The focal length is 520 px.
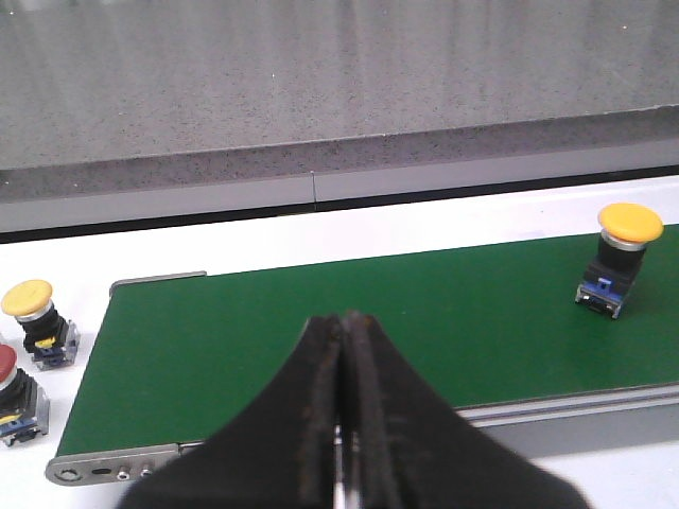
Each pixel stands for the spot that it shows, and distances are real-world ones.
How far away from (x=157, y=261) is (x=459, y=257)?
31.7cm

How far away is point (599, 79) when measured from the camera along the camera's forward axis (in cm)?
62.1

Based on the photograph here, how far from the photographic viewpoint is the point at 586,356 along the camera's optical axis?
1.134 ft

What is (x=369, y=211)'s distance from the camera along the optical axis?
23.71 inches

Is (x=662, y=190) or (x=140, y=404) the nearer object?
(x=140, y=404)

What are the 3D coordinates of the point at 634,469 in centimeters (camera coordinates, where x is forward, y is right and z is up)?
(35.5, 20.0, -16.1)

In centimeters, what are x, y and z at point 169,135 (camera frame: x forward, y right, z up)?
(57.4, -18.8, 10.5)

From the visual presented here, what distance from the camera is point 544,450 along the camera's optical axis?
37.0cm

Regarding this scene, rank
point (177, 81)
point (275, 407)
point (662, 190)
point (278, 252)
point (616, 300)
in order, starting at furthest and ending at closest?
1. point (177, 81)
2. point (662, 190)
3. point (278, 252)
4. point (616, 300)
5. point (275, 407)

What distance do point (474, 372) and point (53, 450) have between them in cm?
31.4

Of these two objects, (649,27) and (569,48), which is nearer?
(569,48)

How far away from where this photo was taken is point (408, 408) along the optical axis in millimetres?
77

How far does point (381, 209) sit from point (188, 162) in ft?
0.721

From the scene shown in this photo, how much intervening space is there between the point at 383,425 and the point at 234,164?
0.509 m

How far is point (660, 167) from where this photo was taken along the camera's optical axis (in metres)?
0.622

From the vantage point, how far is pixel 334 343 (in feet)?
0.345

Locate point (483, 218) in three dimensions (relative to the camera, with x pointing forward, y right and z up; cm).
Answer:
(57.8, 15.9, 1.3)

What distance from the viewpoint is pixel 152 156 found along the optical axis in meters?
0.541

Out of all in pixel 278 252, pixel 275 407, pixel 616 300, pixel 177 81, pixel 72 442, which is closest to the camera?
pixel 275 407

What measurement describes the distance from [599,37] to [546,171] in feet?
0.860

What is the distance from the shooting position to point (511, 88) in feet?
2.018

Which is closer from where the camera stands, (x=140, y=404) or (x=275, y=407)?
(x=275, y=407)

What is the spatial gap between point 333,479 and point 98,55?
33.69 inches
